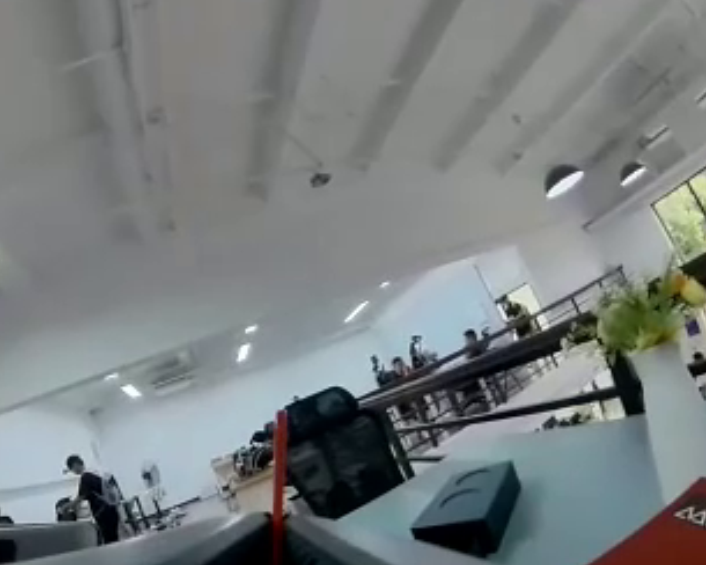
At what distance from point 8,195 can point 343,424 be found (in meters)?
3.015

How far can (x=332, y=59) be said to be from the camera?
3.097m

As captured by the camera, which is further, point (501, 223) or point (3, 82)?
point (501, 223)

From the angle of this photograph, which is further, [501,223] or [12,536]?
[501,223]

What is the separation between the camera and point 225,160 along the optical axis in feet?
11.065

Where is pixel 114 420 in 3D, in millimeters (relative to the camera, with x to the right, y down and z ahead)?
(-3334, 1882, 3919)

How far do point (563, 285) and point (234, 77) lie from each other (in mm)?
5551

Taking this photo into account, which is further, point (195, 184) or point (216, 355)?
point (216, 355)

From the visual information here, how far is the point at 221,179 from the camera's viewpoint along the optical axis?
11.621ft

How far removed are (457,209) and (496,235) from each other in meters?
0.738

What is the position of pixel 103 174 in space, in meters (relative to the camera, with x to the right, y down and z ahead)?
(-2.046, -1.002, 2.484)

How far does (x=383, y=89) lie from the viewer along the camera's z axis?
12.335ft

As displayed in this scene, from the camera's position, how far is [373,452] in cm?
142.6

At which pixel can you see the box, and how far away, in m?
(471, 510), 0.538 m

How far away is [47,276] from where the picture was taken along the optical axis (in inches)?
111.38

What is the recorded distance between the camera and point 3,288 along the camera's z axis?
2.457 metres

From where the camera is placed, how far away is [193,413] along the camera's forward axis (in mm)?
4392

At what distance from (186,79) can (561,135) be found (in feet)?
18.664
